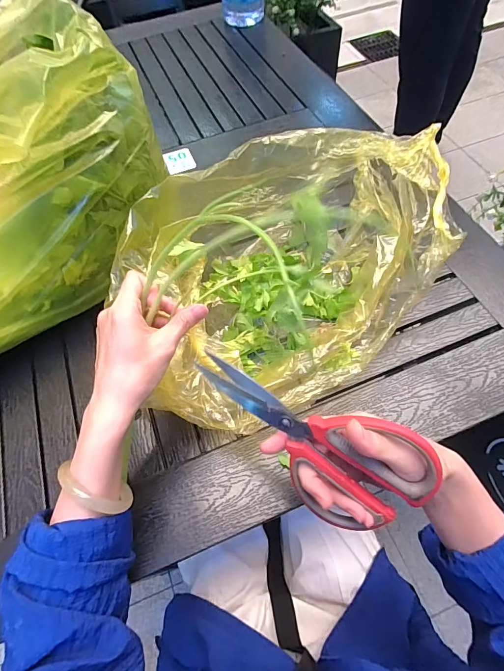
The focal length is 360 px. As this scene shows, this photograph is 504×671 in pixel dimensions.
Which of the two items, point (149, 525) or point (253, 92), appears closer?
point (149, 525)

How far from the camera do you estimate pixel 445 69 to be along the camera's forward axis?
1228mm

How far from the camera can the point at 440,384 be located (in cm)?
43.1

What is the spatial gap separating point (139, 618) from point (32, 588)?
33.08 inches

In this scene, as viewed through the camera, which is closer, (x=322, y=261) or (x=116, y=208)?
(x=116, y=208)

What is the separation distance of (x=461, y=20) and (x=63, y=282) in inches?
56.31

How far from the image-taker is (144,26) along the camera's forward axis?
0.918 meters

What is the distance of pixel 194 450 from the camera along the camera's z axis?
0.411 meters

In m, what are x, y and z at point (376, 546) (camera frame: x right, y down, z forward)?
(0.204, 0.346, 0.594)

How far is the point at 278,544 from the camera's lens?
0.585 metres

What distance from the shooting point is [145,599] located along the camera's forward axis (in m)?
0.943

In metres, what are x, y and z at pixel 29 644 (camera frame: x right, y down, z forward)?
(-0.162, 0.226, 0.265)

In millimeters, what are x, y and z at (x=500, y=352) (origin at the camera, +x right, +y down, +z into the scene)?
(305, 21, 445)

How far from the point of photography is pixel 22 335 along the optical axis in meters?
0.451

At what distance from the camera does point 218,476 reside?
398mm

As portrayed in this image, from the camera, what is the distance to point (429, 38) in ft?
3.874

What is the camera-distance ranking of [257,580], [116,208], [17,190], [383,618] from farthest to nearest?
[257,580] → [383,618] → [116,208] → [17,190]

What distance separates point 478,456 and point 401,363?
1.949ft

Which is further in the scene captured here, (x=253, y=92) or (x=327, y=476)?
(x=253, y=92)

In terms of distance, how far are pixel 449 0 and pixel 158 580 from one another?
1861mm

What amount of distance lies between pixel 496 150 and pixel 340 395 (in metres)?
1.848

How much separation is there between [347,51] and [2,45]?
2.470m

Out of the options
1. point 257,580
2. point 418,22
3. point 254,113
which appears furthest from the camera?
point 418,22
